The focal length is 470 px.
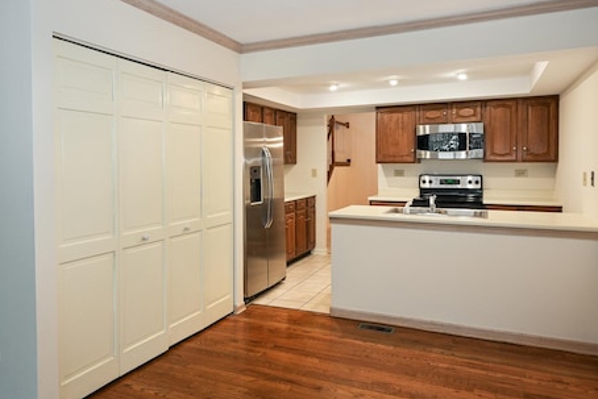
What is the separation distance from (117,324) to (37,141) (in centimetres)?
126

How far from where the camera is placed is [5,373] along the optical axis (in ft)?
8.09

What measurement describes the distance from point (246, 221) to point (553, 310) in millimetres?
2605

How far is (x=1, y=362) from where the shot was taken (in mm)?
2473

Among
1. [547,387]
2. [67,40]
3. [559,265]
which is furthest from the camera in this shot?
[559,265]

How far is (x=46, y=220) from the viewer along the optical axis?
237 cm

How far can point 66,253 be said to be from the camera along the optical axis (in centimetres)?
254

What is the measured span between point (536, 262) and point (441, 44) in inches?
69.9

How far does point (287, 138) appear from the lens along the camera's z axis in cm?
658

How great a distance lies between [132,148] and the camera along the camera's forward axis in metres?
2.99

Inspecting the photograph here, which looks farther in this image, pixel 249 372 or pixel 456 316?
pixel 456 316

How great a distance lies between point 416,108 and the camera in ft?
20.0

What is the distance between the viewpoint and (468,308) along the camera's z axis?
12.8 ft

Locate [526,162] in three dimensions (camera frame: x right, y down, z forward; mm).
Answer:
(2719, -452, 5821)

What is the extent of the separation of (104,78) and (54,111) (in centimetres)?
45

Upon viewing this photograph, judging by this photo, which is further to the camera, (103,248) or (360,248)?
(360,248)

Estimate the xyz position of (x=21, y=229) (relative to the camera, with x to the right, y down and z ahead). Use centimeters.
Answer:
(-140, 15, 234)

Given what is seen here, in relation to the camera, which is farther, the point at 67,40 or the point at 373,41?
the point at 373,41

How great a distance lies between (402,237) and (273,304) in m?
1.44

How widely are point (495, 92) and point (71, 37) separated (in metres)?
4.56

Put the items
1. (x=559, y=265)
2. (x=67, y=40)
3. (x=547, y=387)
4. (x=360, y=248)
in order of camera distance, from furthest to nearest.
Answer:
1. (x=360, y=248)
2. (x=559, y=265)
3. (x=547, y=387)
4. (x=67, y=40)

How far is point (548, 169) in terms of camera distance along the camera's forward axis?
5874mm

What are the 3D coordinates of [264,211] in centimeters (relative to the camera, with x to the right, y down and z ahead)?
(-36, 12, 488)
